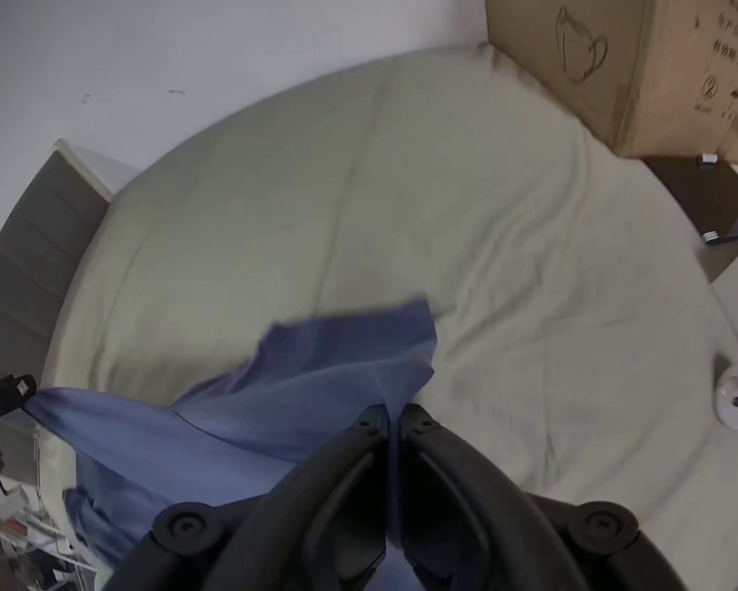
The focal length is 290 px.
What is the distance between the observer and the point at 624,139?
25.5cm

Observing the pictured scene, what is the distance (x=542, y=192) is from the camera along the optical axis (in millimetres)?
283

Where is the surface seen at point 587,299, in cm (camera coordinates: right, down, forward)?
(20.1, 0.5, 21.9)

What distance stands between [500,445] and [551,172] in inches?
12.34

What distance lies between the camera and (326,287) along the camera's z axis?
12.08 inches

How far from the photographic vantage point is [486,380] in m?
0.219

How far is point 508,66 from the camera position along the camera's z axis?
456mm

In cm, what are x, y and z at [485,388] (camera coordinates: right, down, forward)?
(9.3, 7.6, 21.7)

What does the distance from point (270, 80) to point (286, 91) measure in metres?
0.072

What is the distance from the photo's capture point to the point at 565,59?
0.988 ft

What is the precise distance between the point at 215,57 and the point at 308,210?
694mm

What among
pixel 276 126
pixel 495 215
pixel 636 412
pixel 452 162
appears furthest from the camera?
pixel 276 126

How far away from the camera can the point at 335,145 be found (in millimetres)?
436

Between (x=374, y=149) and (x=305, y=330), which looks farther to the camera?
(x=374, y=149)

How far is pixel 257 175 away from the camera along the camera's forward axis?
1.525ft

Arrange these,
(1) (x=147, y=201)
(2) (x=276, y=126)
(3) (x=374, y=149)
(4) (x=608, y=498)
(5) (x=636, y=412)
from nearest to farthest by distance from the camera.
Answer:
(4) (x=608, y=498), (5) (x=636, y=412), (3) (x=374, y=149), (2) (x=276, y=126), (1) (x=147, y=201)

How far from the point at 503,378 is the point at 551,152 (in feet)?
1.004

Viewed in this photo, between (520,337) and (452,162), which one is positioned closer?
(520,337)

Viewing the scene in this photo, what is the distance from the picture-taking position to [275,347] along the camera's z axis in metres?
0.289

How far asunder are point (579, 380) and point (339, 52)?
887 millimetres

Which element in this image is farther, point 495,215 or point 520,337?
point 495,215

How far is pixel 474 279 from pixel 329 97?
1.817 ft

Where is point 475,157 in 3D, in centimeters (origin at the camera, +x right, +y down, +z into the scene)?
(13.8, -18.1, 33.6)
